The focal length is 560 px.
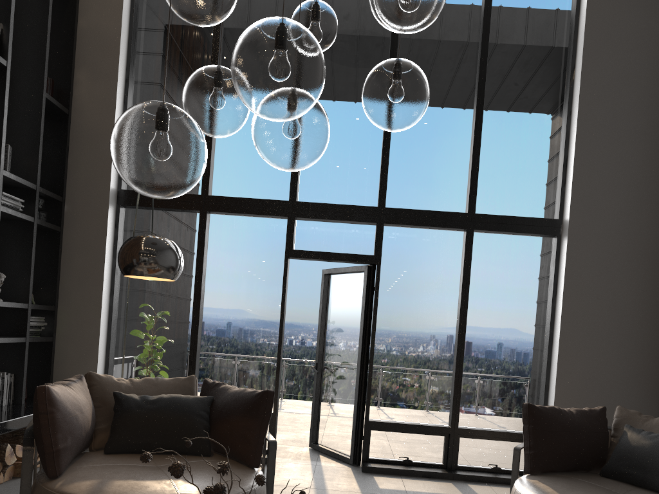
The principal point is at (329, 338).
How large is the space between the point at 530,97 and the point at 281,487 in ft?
14.2

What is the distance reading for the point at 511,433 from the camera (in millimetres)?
5364

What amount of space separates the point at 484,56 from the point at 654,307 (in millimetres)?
2827

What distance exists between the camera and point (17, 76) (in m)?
4.84

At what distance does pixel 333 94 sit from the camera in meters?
5.49

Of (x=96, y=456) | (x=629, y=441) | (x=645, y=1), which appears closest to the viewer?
(x=96, y=456)

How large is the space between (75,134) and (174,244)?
3.31 m

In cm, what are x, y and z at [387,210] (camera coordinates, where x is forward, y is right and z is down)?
(538, 56, -123)

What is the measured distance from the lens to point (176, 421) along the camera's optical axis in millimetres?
3675

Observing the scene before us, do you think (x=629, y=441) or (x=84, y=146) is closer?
(x=629, y=441)

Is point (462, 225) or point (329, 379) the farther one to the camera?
point (329, 379)

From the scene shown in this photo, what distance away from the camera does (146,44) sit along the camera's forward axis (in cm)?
556

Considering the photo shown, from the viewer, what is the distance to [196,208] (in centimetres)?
545

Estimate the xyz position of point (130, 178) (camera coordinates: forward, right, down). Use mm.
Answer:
(1383, -489, -394)

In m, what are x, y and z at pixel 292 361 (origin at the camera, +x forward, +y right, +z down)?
(23.13, -1.52, 0.95)

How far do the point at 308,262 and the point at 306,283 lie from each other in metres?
0.84

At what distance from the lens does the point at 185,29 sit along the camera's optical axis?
554 centimetres

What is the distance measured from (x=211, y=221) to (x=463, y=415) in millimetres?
3121

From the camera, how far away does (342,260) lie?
540 cm

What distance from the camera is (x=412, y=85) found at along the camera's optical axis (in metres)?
1.86

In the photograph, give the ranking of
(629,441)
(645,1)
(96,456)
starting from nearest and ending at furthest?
(96,456), (629,441), (645,1)

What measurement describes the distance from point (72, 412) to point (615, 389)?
453 centimetres

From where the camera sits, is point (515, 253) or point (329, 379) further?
point (329, 379)
